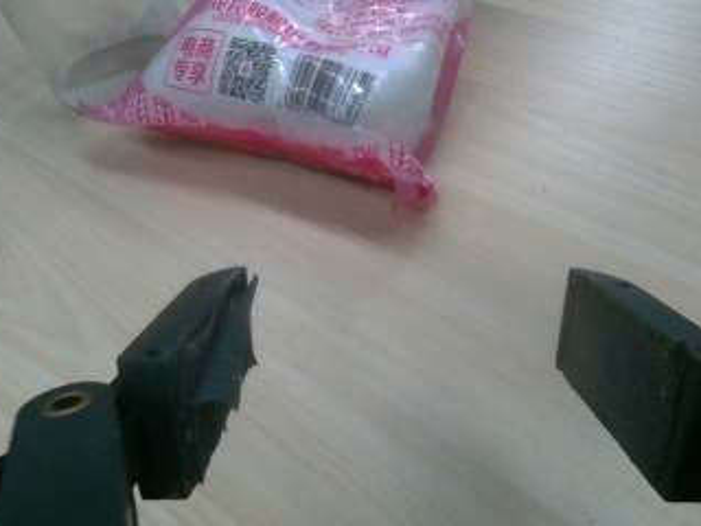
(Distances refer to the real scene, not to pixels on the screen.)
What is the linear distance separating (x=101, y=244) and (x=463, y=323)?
141mm

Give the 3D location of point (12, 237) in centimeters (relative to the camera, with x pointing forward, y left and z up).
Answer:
(19.4, 13.7, 1.0)

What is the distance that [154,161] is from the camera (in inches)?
8.46

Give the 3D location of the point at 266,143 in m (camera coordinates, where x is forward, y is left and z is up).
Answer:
(0.188, 0.033, 0.047)

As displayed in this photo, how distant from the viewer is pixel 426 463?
0.433 feet

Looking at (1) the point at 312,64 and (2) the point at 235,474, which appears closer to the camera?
(2) the point at 235,474

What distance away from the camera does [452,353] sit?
5.91 inches

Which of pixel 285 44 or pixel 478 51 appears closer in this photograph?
pixel 285 44

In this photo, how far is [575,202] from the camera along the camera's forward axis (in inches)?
7.19

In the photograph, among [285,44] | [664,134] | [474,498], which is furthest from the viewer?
[664,134]

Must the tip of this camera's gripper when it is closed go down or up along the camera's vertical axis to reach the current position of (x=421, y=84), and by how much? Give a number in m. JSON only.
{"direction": "up", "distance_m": 0.070}

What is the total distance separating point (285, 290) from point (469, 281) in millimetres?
65

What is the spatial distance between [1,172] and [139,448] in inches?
8.28

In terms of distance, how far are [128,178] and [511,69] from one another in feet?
0.620

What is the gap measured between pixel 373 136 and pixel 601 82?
13.1 centimetres

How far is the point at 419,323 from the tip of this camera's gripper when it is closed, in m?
0.048

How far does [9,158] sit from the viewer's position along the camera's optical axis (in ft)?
0.732

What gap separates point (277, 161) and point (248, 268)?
0.057 metres

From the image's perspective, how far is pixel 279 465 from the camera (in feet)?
0.442

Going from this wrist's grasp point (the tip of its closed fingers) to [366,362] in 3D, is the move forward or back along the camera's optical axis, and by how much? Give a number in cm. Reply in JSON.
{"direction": "forward", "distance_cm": 3.9}

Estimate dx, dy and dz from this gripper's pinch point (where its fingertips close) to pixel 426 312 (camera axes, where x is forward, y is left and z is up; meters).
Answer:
(0.047, -0.014, -0.010)

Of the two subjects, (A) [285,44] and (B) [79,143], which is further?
(B) [79,143]

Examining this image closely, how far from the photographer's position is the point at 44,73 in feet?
0.787

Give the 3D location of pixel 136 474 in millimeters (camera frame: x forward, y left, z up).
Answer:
(68, 30, -30)

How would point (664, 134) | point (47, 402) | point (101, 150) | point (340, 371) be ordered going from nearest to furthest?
point (47, 402)
point (340, 371)
point (664, 134)
point (101, 150)

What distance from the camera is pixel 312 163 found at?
7.46 inches

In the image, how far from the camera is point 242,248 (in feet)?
0.596
